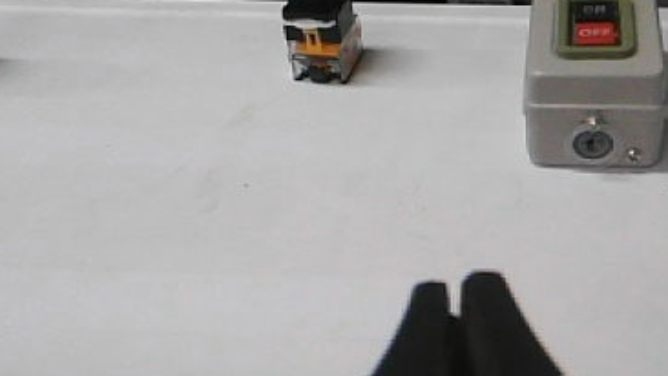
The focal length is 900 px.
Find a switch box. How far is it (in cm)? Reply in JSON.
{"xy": [595, 75], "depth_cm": 36.0}
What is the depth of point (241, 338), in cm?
32.2
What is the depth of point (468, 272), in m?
0.342
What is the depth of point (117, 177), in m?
0.404
